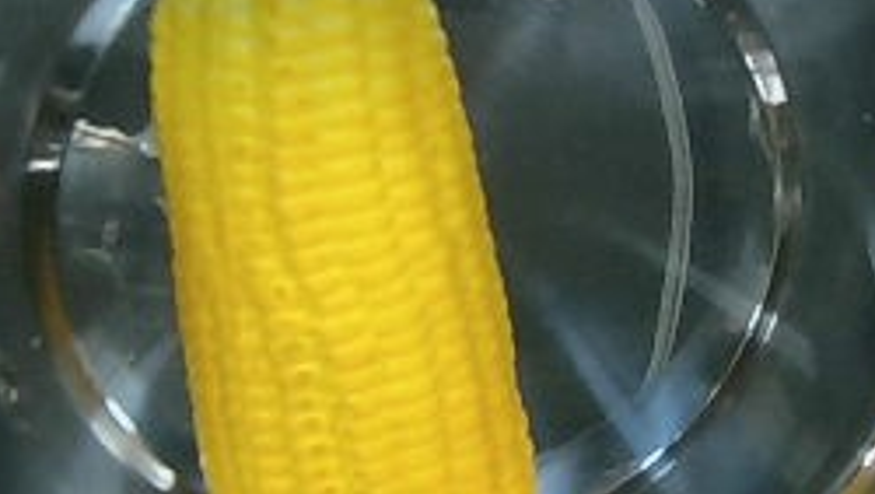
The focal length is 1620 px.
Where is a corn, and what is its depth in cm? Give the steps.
Pixel: (362, 436)
Edge pixels: (180, 306), (490, 252)
Size in pixels = √((490 - 180)² + (306 - 252)²) = 315 px
True size ≈ 4.5 cm
Depth = focal length × true size / size in pixels = 1620 × 4.5 / 315 = 23.1 cm
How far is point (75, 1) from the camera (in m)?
0.260
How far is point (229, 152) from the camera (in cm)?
21.8
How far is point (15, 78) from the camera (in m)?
0.261
